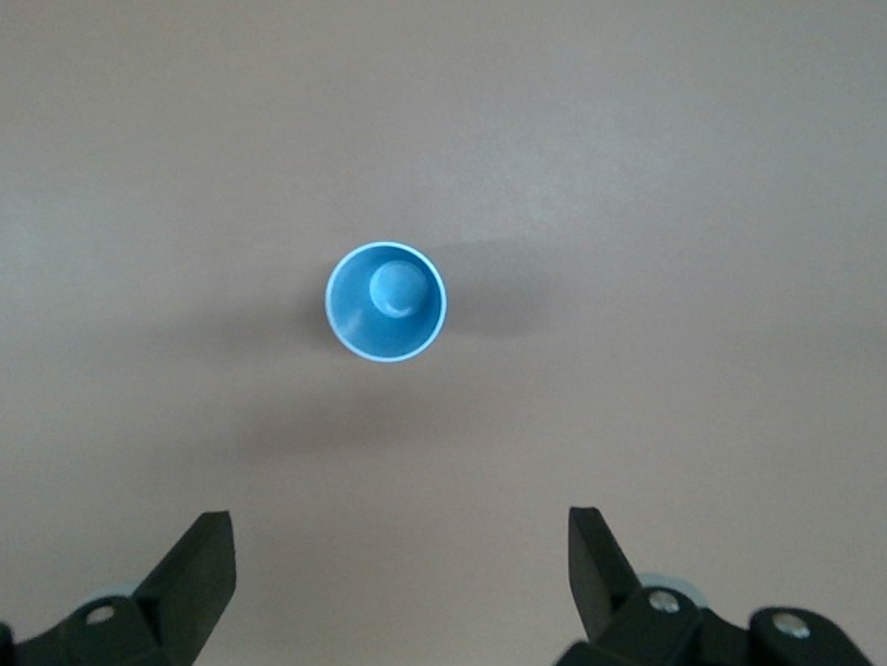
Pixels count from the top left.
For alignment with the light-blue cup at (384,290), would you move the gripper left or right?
left
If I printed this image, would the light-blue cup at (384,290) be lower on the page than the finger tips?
no
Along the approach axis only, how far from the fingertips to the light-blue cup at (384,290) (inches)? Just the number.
13
